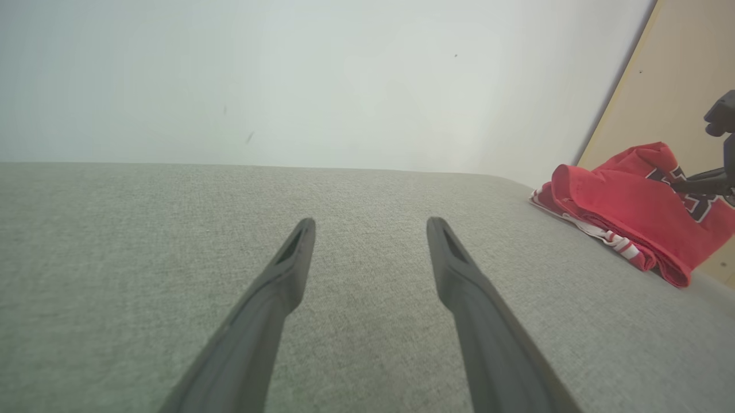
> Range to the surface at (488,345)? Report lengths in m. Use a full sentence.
The estimated depth of the surface at (488,345) from the camera is 0.065 meters.
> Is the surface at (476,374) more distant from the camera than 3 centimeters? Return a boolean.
True
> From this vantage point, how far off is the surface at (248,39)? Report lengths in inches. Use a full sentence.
Seen from the camera, the surface at (248,39) lies at a depth of 13.9 inches.
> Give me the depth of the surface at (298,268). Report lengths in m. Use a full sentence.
The surface at (298,268) sits 0.083 meters from the camera.
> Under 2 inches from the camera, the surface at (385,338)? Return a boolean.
False
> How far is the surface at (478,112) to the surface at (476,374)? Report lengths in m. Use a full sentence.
The segment joining the surface at (478,112) and the surface at (476,374) has a length of 0.693 meters.
